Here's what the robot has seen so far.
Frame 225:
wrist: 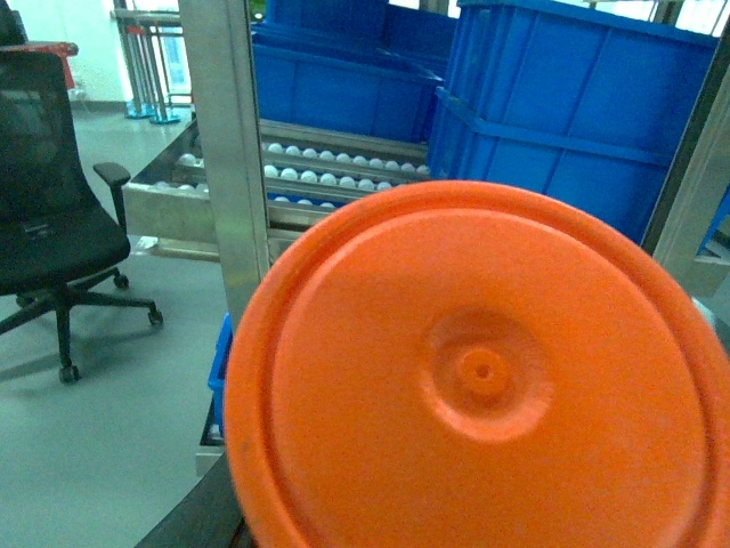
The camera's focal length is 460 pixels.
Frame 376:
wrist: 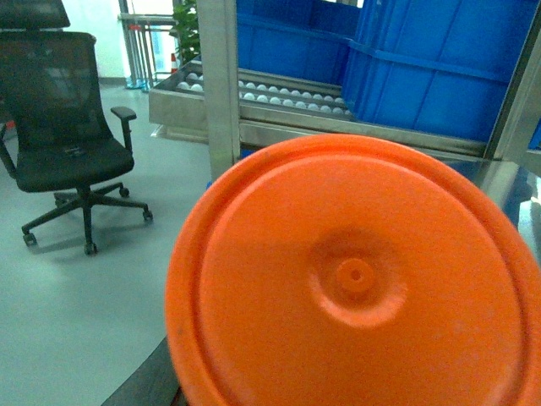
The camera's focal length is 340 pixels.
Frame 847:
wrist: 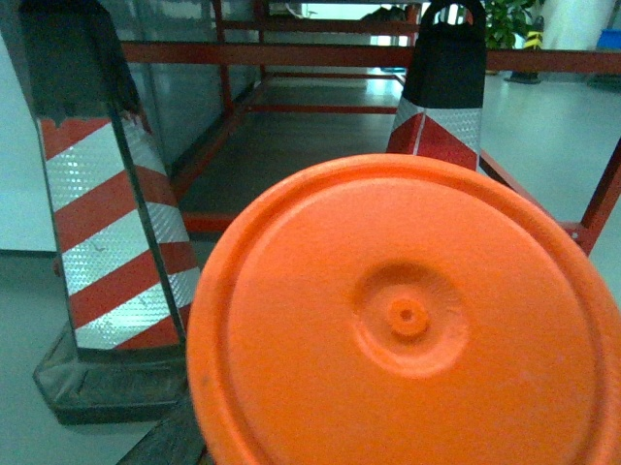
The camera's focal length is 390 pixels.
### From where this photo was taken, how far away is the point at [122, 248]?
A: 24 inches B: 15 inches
A

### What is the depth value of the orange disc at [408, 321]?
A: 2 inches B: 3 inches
B

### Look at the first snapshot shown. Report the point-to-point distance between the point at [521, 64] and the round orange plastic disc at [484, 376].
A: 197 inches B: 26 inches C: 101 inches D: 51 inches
B

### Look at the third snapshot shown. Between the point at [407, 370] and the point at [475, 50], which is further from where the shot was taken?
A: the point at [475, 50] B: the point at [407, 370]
A

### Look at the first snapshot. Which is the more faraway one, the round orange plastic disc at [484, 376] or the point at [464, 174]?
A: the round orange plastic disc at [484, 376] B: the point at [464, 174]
B

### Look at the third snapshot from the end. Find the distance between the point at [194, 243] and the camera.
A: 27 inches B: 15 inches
A

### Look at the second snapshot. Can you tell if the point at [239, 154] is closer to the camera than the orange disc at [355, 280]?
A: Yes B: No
B

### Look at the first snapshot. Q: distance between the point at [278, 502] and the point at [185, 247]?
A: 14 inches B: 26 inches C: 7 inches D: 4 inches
B

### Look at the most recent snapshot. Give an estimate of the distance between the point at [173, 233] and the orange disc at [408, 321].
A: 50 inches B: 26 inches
B

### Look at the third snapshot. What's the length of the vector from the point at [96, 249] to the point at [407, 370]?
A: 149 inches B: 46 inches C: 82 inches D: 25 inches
D

